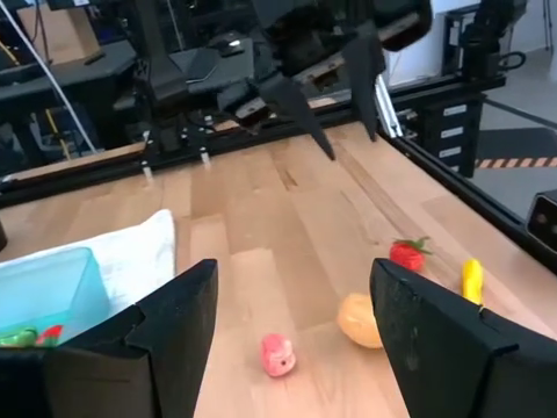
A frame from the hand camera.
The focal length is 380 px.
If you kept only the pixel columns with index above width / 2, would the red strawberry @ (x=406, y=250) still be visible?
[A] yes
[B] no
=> [A] yes
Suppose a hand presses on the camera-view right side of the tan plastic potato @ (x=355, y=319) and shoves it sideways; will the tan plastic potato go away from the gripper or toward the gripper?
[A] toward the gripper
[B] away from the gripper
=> [A] toward the gripper
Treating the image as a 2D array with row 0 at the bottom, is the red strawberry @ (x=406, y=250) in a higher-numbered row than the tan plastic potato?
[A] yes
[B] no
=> [A] yes
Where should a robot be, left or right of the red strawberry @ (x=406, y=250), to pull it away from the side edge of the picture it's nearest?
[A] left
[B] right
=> [A] left
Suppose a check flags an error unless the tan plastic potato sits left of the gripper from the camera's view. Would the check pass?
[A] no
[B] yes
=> [A] no
